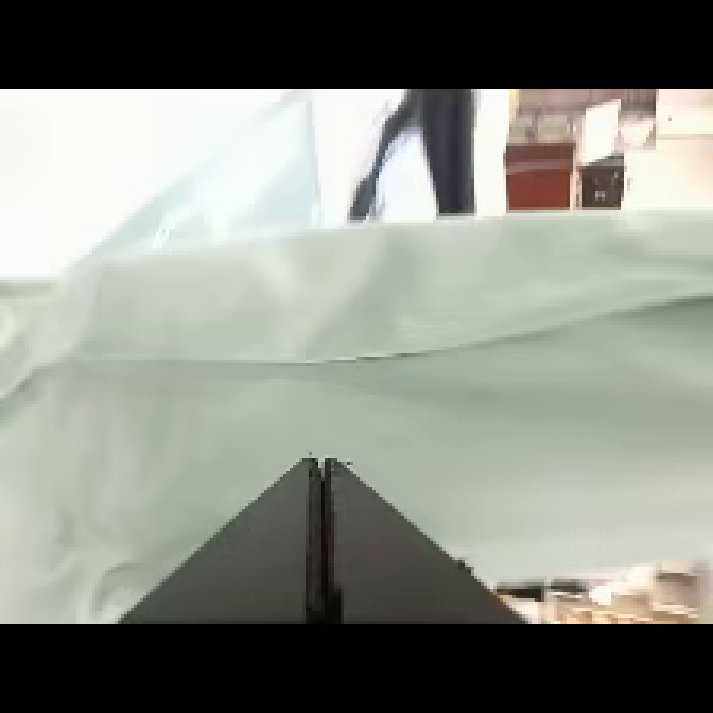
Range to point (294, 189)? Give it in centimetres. 57.3 cm
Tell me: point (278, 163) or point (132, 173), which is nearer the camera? point (132, 173)
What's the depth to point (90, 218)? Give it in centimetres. 34.3 cm
